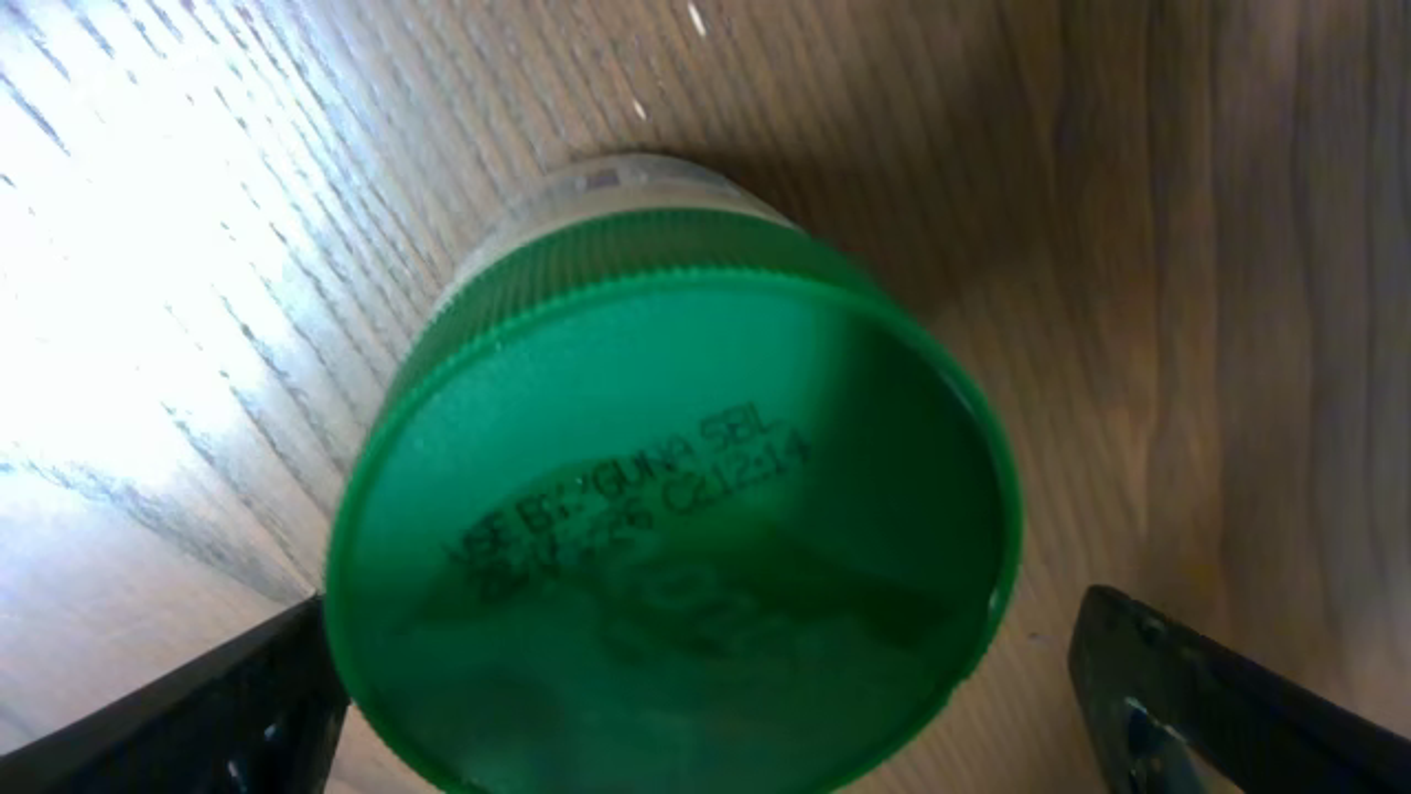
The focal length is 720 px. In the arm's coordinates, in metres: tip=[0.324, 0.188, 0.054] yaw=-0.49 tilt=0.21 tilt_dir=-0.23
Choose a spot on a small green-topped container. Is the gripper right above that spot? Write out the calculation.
Small green-topped container: pixel (673, 559)
Spot straight below the gripper: (697, 656)
Offset right in the picture ≈ -0.005 m
Offset up in the picture ≈ 0.024 m
Picture right, in the arm's axes = (cos(yaw), sin(yaw)) = (cos(-0.49), sin(-0.49)) = (0.882, -0.471)
Picture up, in the arm's axes = (-sin(yaw), cos(yaw)) = (0.471, 0.882)
Move = offset right × picture right + offset up × picture up = -0.005 × (0.882, -0.471) + 0.024 × (0.471, 0.882) = (0.007, 0.024) m
New position = tip + move = (0.324, 0.188) + (0.007, 0.024) = (0.331, 0.212) m
Distance to move = √(0.007² + 0.024²) = 0.025 m
Lined up (within 0.02 m)? 0.025 ≥ 0.02, so no
